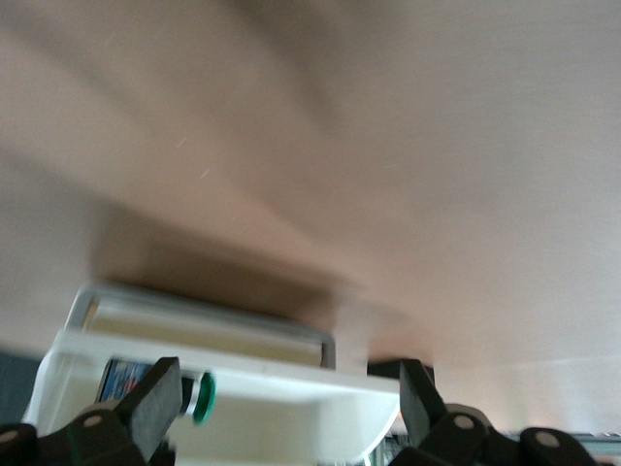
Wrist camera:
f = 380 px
What's the depth to pixel (122, 333) (meters)? Return JSON. Answer: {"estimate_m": 0.372}
Order pixel (116, 188) and pixel (559, 447) by distance to the camera: which is closest? Return JSON. Answer: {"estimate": "pixel (559, 447)"}
In terms of distance to the camera, which is greater: pixel (158, 183) or pixel (435, 249)? Return JSON. Answer: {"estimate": "pixel (435, 249)"}
Pick the farther one: pixel (466, 218) or pixel (190, 119). Return JSON. Answer: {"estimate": "pixel (466, 218)"}
